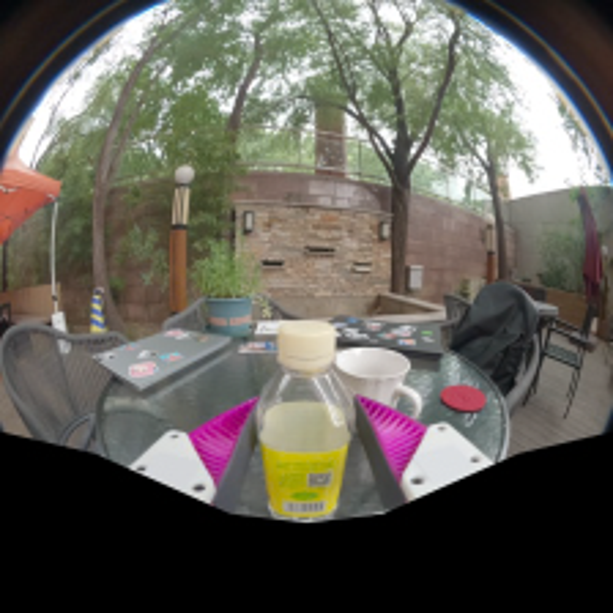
Query: how far between the bottle at (305, 425) and the spot at (209, 201)
In centimeters, please.
Result: The distance separating the bottle at (305, 425) and the spot at (209, 201) is roughly 308 centimeters.
Query: What depth would a depth sensor at the camera report for the black bag at (496, 335) in centimeters?
Result: In this image, the depth of the black bag at (496, 335) is roughly 54 centimeters.
Query: Not the pixel distance, the real one: how far is the black bag at (496, 335) from the stone wall at (307, 242) in centimeters?
Result: The Euclidean distance from the black bag at (496, 335) to the stone wall at (307, 242) measures 323 centimeters.
Query: I'm trying to tell which is farther from the camera, the small red lid at (463, 400) or the stone wall at (307, 242).
Result: Of the small red lid at (463, 400) and the stone wall at (307, 242), the one farther from the camera is the stone wall.
